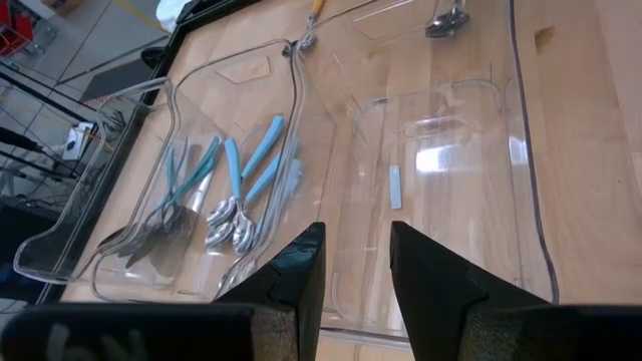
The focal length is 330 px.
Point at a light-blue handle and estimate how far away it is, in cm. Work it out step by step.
Location: (271, 136)
Opposite edges: (246, 178), (282, 116)
Span in the image = sqrt((282 - 246)**2 + (178 - 116)**2) = 72 px
Actual span ~ 9.0 cm
Distance = focal length * actual span / span in the image = 330 * 9.0 / 72 = 41.2 cm
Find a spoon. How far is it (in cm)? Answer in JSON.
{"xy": [224, 210], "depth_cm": 38.9}
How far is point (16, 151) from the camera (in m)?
2.796
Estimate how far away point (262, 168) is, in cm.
40.0
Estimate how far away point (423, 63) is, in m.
0.353
